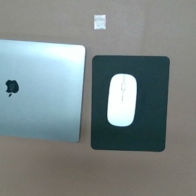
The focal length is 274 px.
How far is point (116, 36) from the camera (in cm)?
57.6
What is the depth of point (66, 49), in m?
0.579
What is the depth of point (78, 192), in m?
0.628
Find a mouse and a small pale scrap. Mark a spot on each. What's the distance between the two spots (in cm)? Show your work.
Mouse: pixel (121, 101), depth ≈ 59.2 cm
Small pale scrap: pixel (100, 22), depth ≈ 57.5 cm
Offset across the image ≈ 17.2 cm
Depth offset = 59.2 - 57.5 = 1.7 cm
Straight-line distance = √(offset across the image² + depth offset²) = √(17.2² + 1.7²) = 17.3 cm
